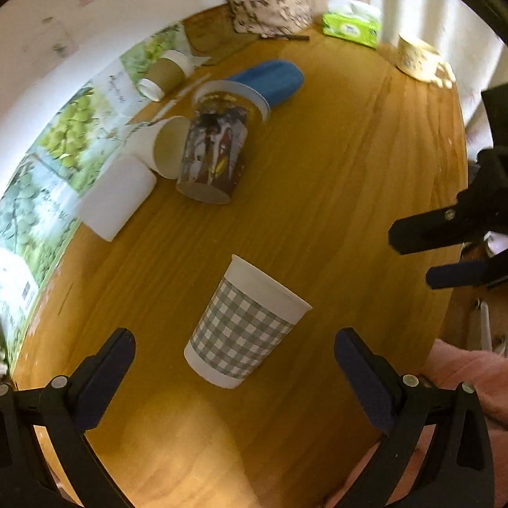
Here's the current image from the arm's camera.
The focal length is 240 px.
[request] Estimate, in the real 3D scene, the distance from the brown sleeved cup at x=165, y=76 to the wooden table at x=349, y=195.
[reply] That's roughly 0.333 metres.
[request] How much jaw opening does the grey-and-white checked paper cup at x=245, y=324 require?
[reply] The grey-and-white checked paper cup at x=245, y=324: about 0.056 metres.
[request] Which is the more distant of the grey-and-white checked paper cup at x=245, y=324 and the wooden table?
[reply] That would be the wooden table.
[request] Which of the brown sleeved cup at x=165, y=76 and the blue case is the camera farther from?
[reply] The brown sleeved cup is more distant.
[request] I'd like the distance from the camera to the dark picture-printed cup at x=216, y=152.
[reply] Its depth is about 0.197 metres.
